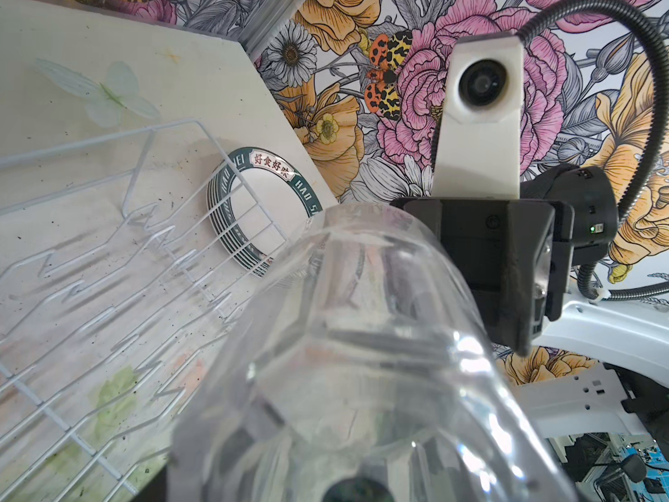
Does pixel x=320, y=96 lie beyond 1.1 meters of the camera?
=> nope
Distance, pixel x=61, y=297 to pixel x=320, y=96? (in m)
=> approx. 0.580 meters
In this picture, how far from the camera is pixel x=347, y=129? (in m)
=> approx. 0.690 meters
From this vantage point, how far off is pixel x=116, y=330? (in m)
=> approx. 0.307 meters
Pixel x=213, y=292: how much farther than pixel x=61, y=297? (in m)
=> approx. 0.104 meters
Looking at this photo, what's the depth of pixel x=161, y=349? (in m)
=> approx. 0.327 meters
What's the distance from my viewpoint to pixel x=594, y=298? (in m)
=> approx. 0.288 meters
